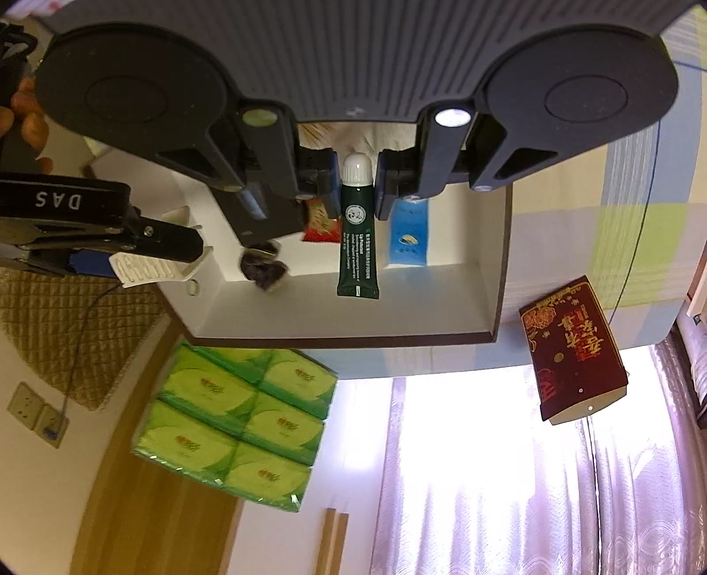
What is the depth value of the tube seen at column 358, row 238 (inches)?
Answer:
6.4 inches
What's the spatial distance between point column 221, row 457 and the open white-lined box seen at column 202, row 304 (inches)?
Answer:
8.3 inches
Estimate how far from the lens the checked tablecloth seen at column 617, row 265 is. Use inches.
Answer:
12.7 inches
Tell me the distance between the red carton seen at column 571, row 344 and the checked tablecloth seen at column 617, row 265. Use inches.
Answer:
5.5 inches
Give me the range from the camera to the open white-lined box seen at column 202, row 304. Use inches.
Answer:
15.1 inches
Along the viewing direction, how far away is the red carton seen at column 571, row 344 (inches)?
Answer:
11.7 inches
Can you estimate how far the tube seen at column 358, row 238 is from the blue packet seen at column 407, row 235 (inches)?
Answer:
6.9 inches
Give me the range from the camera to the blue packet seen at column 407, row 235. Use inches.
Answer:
12.8 inches
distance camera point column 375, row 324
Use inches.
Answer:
12.8 inches
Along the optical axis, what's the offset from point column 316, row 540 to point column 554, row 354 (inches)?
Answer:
-13.0 inches
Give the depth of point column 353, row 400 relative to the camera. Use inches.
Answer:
41.4 inches
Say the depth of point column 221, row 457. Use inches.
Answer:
15.2 inches
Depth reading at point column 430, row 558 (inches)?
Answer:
33.7 inches
